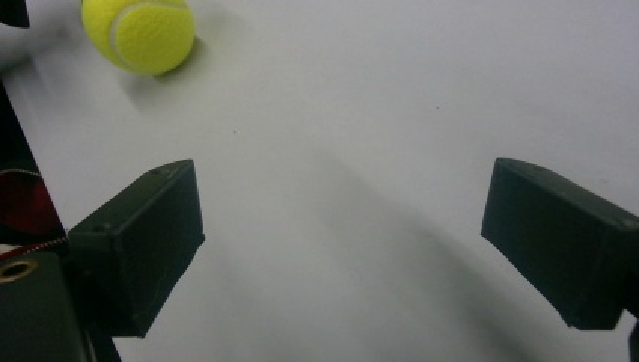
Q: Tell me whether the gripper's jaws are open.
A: Yes, the jaws are open with a wide gap between them.
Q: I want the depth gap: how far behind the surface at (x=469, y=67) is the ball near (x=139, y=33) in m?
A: 0.029 m
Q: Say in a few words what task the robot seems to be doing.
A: Possibly reaching for a tennis ball.
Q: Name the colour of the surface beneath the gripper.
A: The surface is white or light grey.
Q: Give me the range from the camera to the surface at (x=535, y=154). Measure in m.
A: 0.137 m
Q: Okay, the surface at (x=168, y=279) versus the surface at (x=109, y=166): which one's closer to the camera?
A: the surface at (x=168, y=279)
